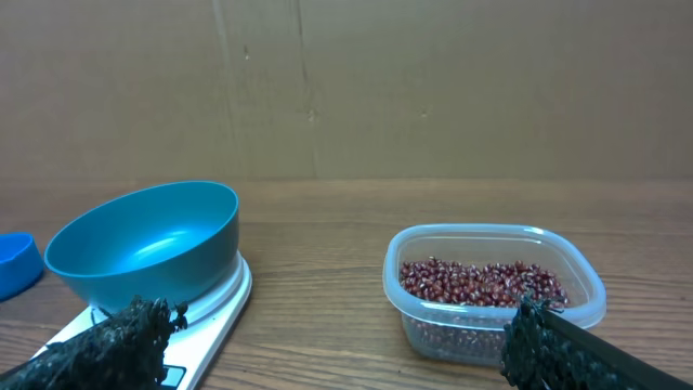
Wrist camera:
Would you be wrong to say the white kitchen scale at [214, 310] is in neither the centre nor the right of the picture? Answer: No
If the white kitchen scale at [214, 310] were knocked straight sideways toward the farther of the photo's left and right edges, which edge would it head for, right or left? Answer: Right
